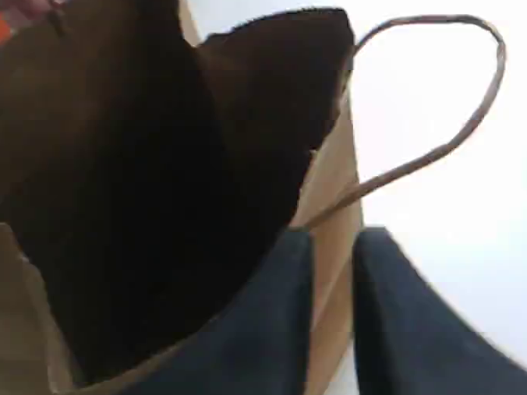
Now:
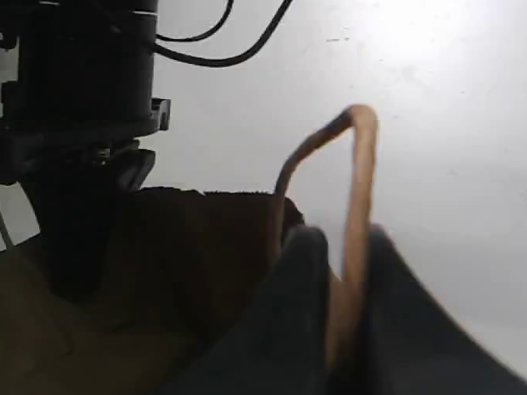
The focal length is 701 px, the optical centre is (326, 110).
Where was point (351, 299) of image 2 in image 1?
on the gripper
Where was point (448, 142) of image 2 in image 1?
[434, 125]
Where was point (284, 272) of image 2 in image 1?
on the gripper
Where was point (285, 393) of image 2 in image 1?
on the gripper
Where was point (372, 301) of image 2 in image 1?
on the gripper
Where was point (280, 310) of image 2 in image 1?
on the gripper
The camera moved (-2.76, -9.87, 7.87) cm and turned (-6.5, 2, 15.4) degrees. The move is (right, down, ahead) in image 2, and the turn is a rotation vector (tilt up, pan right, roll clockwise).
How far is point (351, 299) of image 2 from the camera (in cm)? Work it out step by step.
Match in image 1: it moves with the camera, so can't triangulate
Depth by eye: about 9.8 cm
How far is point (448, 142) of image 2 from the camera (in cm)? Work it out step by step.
Match in image 1: (434, 125)
Lens distortion: small
Corrected for the turn = (434, 125) rotated by (6.5, -2, -15.4) degrees = (399, 20)
Parallax in y = 20 - 142 = -122 px
Pixels from centre = 20 - 110 = -90 px
Depth = (focal length * move down - pixels from centre * move ahead) / parallax = (701 * (-9.87) - (-90) * 7.87) / (-122) = (-6918.87 - (-708.3)) / (-122) = -6210.57 / (-122) = 50.9 cm
